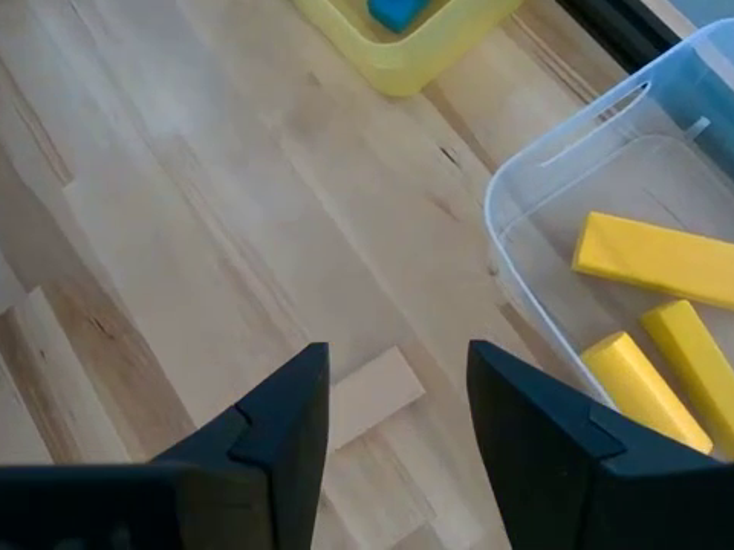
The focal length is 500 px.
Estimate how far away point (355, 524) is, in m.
0.264
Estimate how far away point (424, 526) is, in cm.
25.9
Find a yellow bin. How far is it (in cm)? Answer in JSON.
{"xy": [399, 60], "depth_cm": 25.4}
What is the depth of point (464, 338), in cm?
27.2
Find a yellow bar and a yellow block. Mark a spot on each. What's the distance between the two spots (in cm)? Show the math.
Yellow bar: at (644, 397), depth: about 22.4 cm
Yellow block: at (722, 274), depth: about 23.5 cm
Gap in the image plane: about 7.2 cm
Depth gap = 23.5 - 22.4 = 1.1 cm
Straight-line distance = sqrt(gap in the image plane^2 + depth gap^2) = sqrt(7.2^2 + 1.1^2) = 7.3 cm
